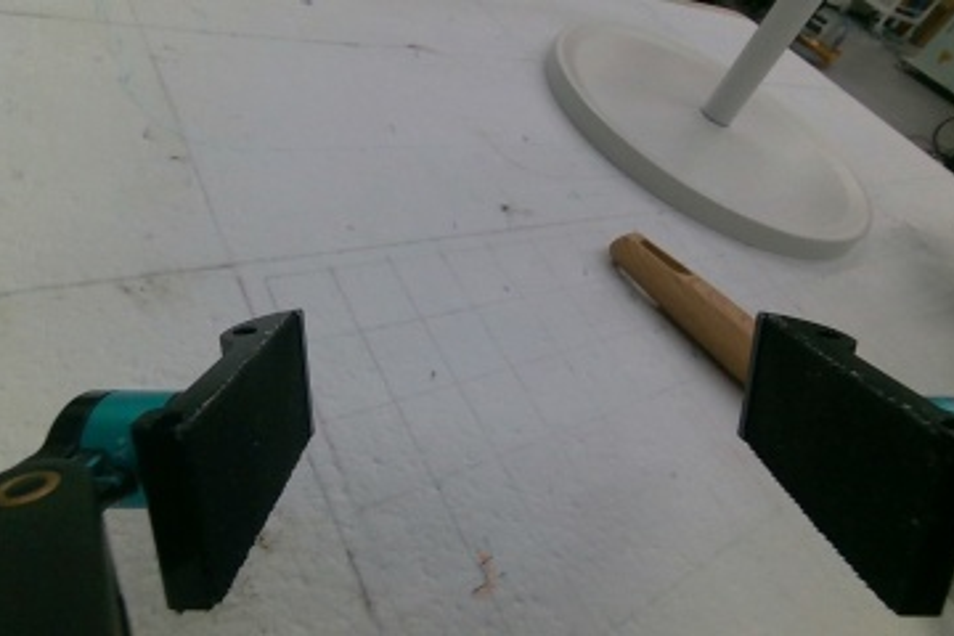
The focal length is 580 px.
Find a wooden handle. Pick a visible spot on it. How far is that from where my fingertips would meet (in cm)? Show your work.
Where the fingertips would meet: at (521, 356), depth ≈ 11.4 cm
Wooden handle: at (703, 311), depth ≈ 20.7 cm
Ahead = object depth - fingertip depth = 20.7 - 11.4 = 9.3 cm
Right of the fingertips ≈ 7.4 cm
Down from the fingertips ≈ -1.0 cm
Total distance = √(ahead² + right² + down²) = √(9.3² + 7.4² + (-1.0)²) = 11.9 cm
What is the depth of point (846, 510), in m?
0.077
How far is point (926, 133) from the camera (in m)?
3.040
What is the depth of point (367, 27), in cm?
28.5
